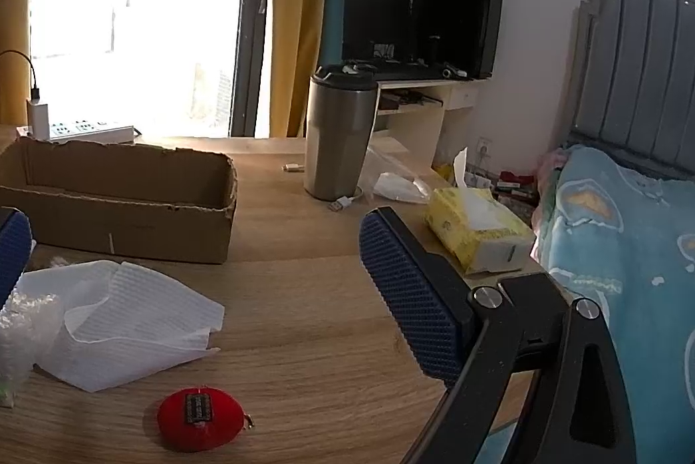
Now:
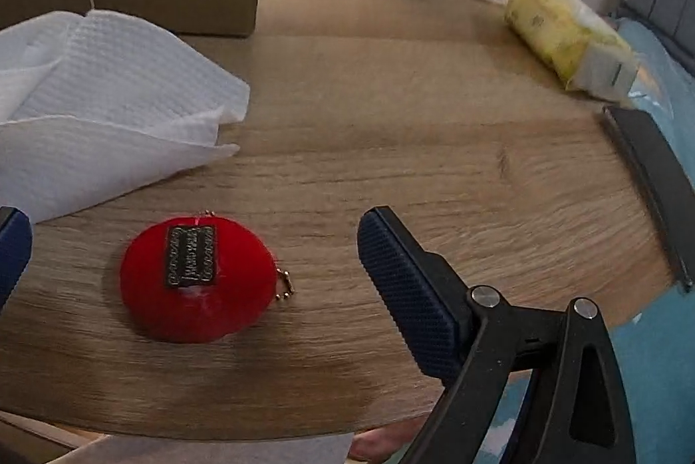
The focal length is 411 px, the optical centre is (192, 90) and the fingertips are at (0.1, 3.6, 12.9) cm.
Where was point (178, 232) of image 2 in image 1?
[190, 397]
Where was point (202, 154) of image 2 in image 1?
[198, 354]
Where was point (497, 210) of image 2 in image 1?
[389, 373]
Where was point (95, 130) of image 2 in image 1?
[137, 344]
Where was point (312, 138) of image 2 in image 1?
[264, 338]
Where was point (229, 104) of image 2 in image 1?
[212, 322]
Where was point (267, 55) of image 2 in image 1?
[235, 278]
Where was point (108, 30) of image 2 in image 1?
[136, 279]
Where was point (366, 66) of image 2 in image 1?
[305, 281]
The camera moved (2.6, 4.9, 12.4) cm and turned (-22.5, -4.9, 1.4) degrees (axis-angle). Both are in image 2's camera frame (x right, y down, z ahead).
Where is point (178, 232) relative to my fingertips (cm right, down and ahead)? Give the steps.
In image 1: (190, 397)
Lens distortion: large, but it has little effect on this depth
Without the rotation = (190, 397) rotated by (22.5, 4.9, -1.4) degrees = (227, 195)
Shift in x = 227 - 178 = 49 px
Pixels from centre = 227 - 192 = 35 px
Depth = (focal length * move right - pixels from centre * move ahead) / shift = (411 * 2.6 - 35 * 12.4) / 49 = (1068.6 - 434) / 49 = 634.6 / 49 = 13.0 cm
Right of the camera ≈ -0.5 cm
Down from the camera ≈ 4.7 cm
Offset = (right, down, depth) - fingertips = (-0.5, 4.7, 13.0) - (0.1, 3.6, 12.9) = (-0.6, 1.1, 0.1) cm
Between the fingers? maybe
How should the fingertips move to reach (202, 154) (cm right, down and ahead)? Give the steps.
In image 1: (198, 354)
Lens distortion: too large to triangulate
Estimated depth ≈ 16.2 cm
Right of the camera = (x - centre x) * depth / focal length = (202 - 192) * 16.2 / 411 = 0.4 cm
Down from the camera = (y - centre y) * depth / focal length = (154 - 90) * 16.2 / 411 = 2.5 cm
Offset = (right, down, depth) - fingertips = (0.4, 2.5, 16.2) - (0.1, 3.6, 12.9) = (0.3, -1.1, 3.3) cm
Between the fingers? no
